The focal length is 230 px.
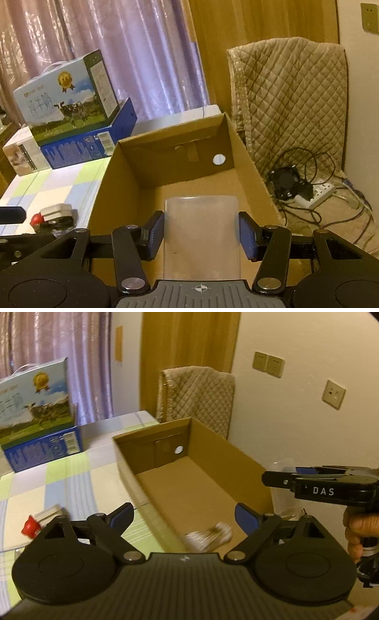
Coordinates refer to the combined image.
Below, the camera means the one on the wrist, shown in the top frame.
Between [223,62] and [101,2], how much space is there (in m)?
1.113

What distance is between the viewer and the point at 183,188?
458 mm

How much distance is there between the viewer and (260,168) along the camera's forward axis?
0.776 m

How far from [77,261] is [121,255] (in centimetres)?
1.6

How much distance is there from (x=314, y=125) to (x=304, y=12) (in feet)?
1.253

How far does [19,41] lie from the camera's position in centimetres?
126.0

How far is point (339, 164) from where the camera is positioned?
0.760 m

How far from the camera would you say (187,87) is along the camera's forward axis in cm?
150.1

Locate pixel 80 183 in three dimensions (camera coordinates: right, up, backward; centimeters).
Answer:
(-28.9, -7.5, -56.4)

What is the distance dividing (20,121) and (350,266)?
2.193 m

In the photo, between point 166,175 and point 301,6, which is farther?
point 301,6

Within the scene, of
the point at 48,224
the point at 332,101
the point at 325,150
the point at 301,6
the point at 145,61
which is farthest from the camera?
the point at 145,61

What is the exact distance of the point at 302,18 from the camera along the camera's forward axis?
22.78 inches

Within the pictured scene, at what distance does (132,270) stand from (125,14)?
156.8 centimetres

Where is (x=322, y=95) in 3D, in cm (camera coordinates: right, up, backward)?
(43.4, 19.4, -65.4)

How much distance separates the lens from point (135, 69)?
1.474 metres

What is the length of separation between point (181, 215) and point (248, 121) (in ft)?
2.053

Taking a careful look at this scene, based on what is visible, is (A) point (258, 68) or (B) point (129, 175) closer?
(B) point (129, 175)

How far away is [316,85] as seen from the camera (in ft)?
2.102

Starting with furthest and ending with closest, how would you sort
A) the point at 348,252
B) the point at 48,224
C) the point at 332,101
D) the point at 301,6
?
the point at 332,101
the point at 301,6
the point at 48,224
the point at 348,252

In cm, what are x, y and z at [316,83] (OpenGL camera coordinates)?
(40.4, 22.9, -63.8)

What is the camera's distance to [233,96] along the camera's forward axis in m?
0.719

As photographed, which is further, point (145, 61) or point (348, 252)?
point (145, 61)
